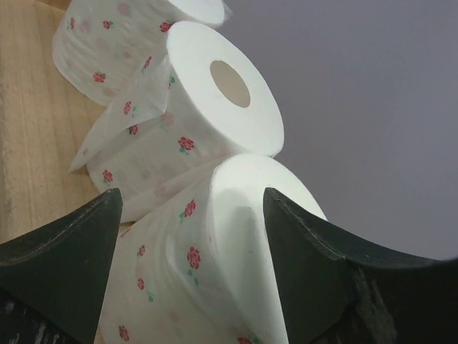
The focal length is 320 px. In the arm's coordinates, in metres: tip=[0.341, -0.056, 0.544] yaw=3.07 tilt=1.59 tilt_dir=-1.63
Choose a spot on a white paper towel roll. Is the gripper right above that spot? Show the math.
White paper towel roll: at (191, 277)
Spot straight below the gripper: (190, 194)
Error right in the picture ≈ 0.006 m
Error up in the picture ≈ -0.036 m
Picture right, in the arm's axes = (cos(yaw), sin(yaw)) = (cos(3.07), sin(3.07)) = (-0.997, 0.072)
Picture up, in the arm's axes = (-sin(yaw), cos(yaw)) = (-0.072, -0.997)
Move = error right × picture right + error up × picture up = 0.006 × (-0.997, 0.072) + (-0.036) × (-0.072, -0.997) = (-0.003, 0.036) m
Goal = tip + move = (0.341, -0.056) + (-0.003, 0.036) = (0.338, -0.020) m
Length of the move = √((-0.003)² + 0.036²) = 0.036 m
Lined up (within 0.02 m)? 0.036 ≥ 0.02, so no
